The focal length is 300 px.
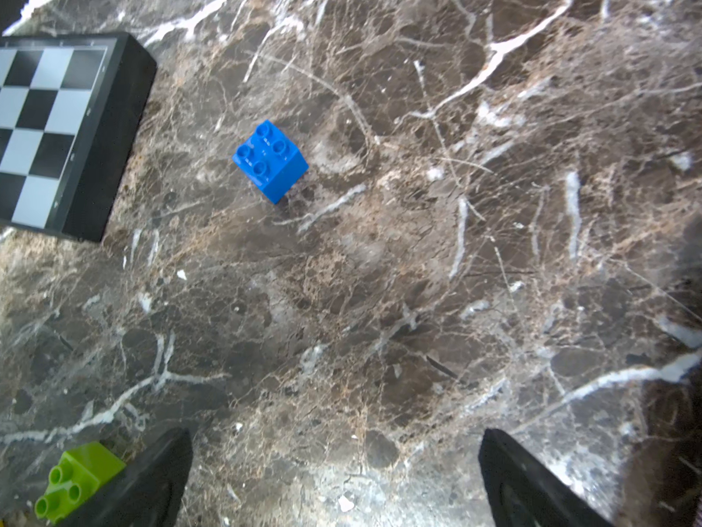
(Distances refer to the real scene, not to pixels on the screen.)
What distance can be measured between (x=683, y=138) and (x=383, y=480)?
0.706 ft

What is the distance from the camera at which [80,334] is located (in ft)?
0.642

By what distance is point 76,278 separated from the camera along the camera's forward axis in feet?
0.676

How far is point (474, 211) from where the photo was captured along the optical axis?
0.166 metres

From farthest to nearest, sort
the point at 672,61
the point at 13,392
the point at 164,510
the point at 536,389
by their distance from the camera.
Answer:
the point at 13,392 > the point at 672,61 > the point at 536,389 > the point at 164,510

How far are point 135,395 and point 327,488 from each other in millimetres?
132

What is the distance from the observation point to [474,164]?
0.172 m

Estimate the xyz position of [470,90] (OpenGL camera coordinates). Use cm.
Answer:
(7.0, 9.5, -18.2)

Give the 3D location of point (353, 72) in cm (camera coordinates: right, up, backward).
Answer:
(0.1, 11.7, -19.9)

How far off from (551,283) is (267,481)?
176mm

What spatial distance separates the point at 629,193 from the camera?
0.155 metres

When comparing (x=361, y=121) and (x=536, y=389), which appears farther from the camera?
(x=361, y=121)

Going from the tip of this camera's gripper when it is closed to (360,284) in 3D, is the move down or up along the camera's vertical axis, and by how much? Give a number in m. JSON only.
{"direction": "up", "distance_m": 0.041}

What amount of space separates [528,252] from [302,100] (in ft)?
0.538

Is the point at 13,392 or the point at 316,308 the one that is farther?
the point at 13,392

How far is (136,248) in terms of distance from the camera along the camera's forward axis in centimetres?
20.2

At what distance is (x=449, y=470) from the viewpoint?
0.470 ft

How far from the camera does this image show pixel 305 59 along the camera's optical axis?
0.208 meters

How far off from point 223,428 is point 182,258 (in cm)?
10.4

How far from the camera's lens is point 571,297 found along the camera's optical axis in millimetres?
150

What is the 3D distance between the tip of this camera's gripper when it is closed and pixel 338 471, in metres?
0.074

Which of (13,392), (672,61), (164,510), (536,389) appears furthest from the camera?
(13,392)

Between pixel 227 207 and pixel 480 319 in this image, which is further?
pixel 227 207

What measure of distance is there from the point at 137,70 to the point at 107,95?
0.107 feet

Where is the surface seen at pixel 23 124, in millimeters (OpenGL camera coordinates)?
(-244, 97, -207)

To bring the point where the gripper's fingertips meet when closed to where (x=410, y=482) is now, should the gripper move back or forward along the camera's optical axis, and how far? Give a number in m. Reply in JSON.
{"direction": "forward", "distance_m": 0.051}

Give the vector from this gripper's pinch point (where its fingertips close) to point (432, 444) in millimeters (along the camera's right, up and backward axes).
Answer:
(45, -30, -53)
